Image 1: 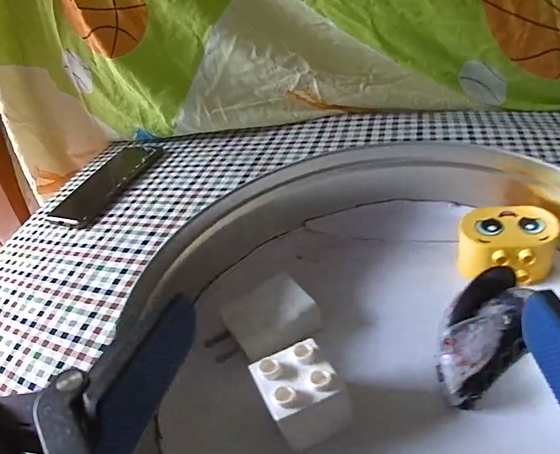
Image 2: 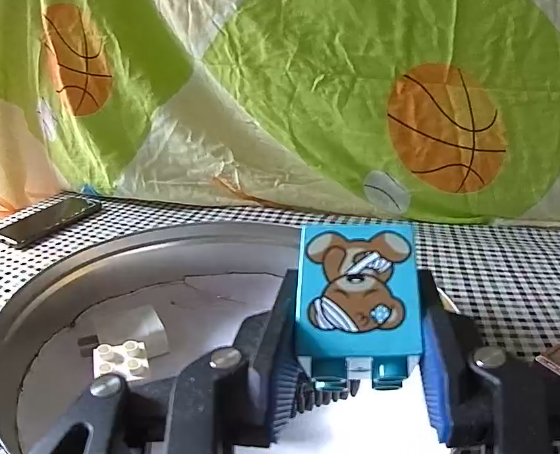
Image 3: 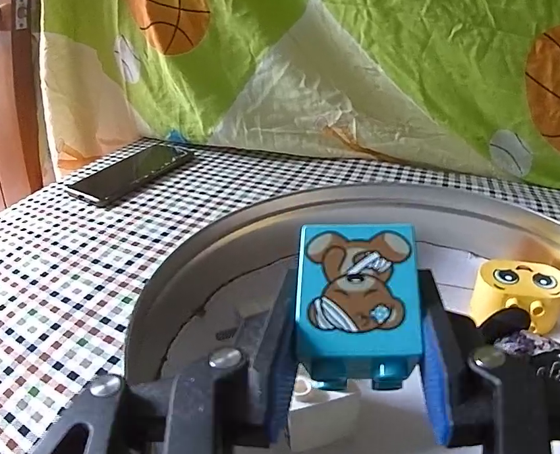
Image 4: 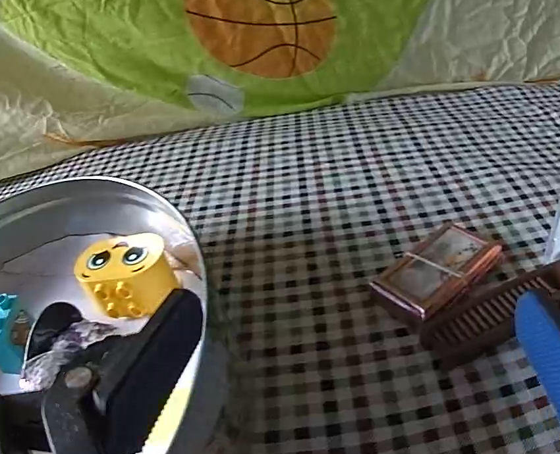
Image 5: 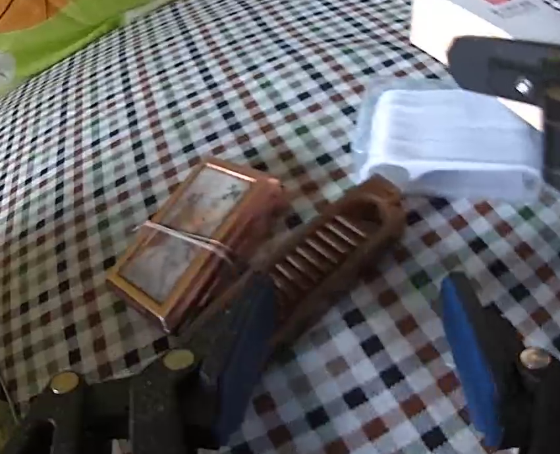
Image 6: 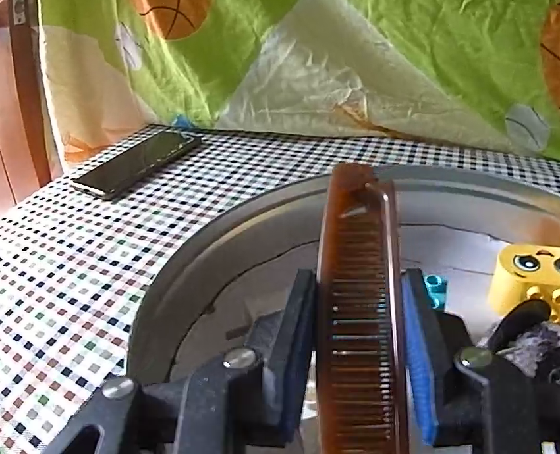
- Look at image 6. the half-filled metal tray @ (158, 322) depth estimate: 7.1 inches
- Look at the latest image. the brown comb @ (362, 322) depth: 4.4 inches
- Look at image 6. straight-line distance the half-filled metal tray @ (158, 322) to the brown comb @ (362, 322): 4.2 inches
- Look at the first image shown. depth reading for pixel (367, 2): 14.3 inches
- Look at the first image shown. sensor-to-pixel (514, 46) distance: 13.7 inches
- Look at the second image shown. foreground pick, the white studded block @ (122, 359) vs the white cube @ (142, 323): The white studded block
